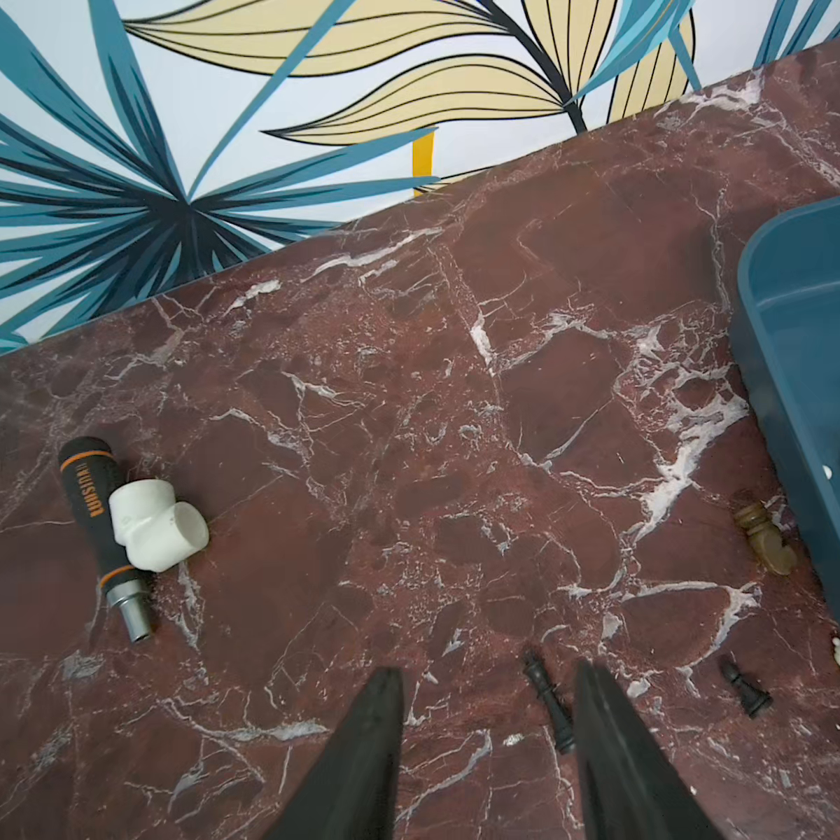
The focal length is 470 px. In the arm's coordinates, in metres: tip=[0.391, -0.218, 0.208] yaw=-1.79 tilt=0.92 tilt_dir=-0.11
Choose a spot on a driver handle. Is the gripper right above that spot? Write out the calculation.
Driver handle: pixel (106, 523)
Going straight down, the gripper lands at: (534, 666)
Error right in the image ~ -0.291 m
Error up in the image ~ 0.084 m
Image right, in the arm's axes = (cos(yaw), sin(yaw)) = (cos(-1.79), sin(-1.79)) = (-0.217, -0.976)
Image up, in the arm's axes = (-sin(yaw), cos(yaw)) = (0.976, -0.217)
Move = error right * image right + error up * image up = -0.291 * (-0.217, -0.976) + 0.084 * (0.976, -0.217) = (0.145, 0.266) m
Target = tip + move = (0.391, -0.218) + (0.145, 0.266) = (0.536, 0.048) m
Distance to move = sqrt(0.145**2 + 0.266**2) = 0.303 m
Lined up (within 0.02 m)? 0.303 >= 0.02, so no
